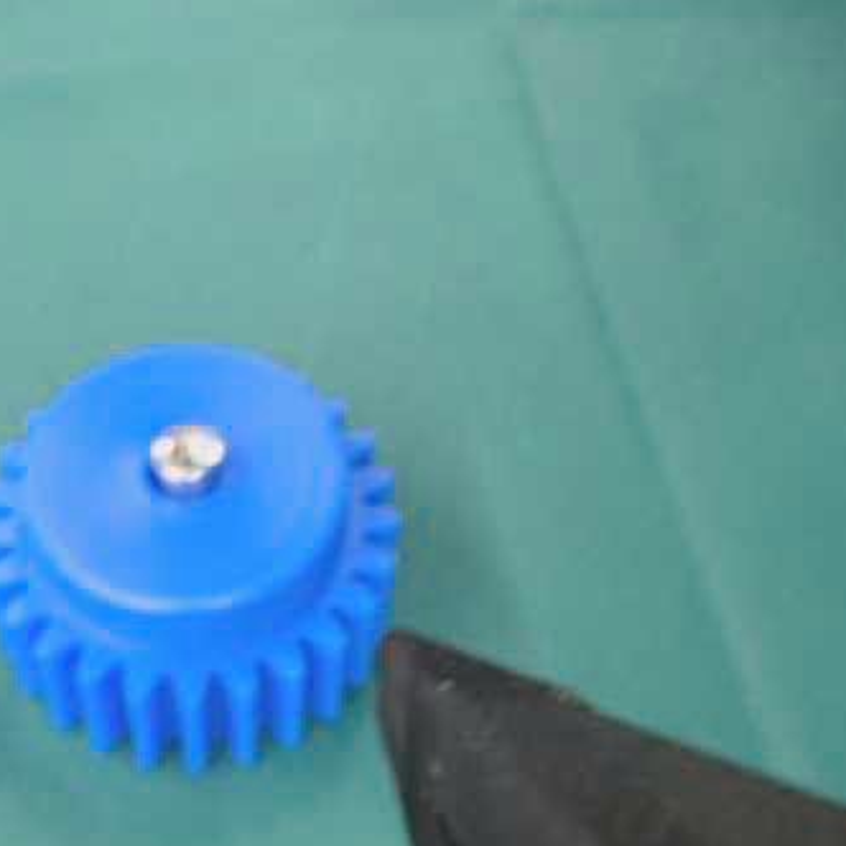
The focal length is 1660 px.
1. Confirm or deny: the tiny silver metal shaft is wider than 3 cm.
no
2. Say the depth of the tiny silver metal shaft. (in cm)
~29 cm
